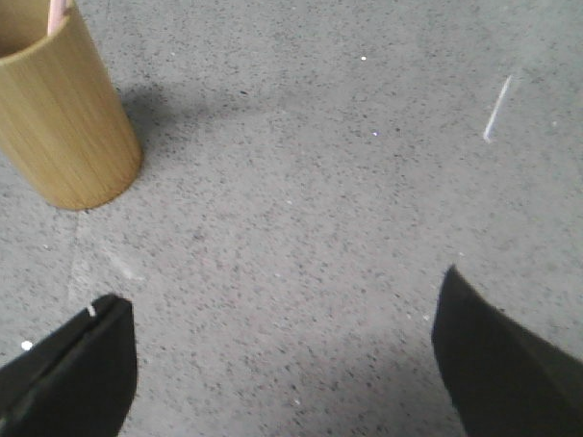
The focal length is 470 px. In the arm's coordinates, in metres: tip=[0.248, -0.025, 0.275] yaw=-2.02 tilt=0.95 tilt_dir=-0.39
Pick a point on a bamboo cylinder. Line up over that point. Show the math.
Bamboo cylinder: pixel (52, 110)
Spot straight below the gripper: (311, 426)
Error right in the picture ≈ -0.129 m
Error up in the picture ≈ 0.146 m
Picture right, in the arm's axes = (cos(yaw), sin(yaw)) = (cos(-2.02), sin(-2.02)) = (-0.434, -0.901)
Picture up, in the arm's axes = (-sin(yaw), cos(yaw)) = (0.901, -0.434)
Move = error right · picture right + error up · picture up = -0.129 · (-0.434, -0.901) + 0.146 · (0.901, -0.434) = (0.188, 0.053) m
New position = tip + move = (0.248, -0.025) + (0.188, 0.053) = (0.436, 0.028) m
Distance to move = √(0.188² + 0.053²) = 0.195 m
Lined up before moving (within 0.02 m)? 0.195 ≥ 0.02, so no
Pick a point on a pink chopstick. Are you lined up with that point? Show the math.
Pink chopstick: pixel (60, 2)
Spot straight below the gripper: (311, 426)
Error right in the picture ≈ -0.111 m
Error up in the picture ≈ 0.177 m
Picture right, in the arm's axes = (cos(yaw), sin(yaw)) = (cos(-2.02), sin(-2.02)) = (-0.434, -0.901)
Picture up, in the arm's axes = (-sin(yaw), cos(yaw)) = (0.901, -0.434)
Move = error right · picture right + error up · picture up = -0.111 · (-0.434, -0.901) + 0.177 · (0.901, -0.434) = (0.208, 0.023) m
New position = tip + move = (0.248, -0.025) + (0.208, 0.023) = (0.456, -0.002) m
Distance to move = √(0.208² + 0.023²) = 0.209 m
Lined up (within 0.02 m)? 0.209 ≥ 0.02, so no
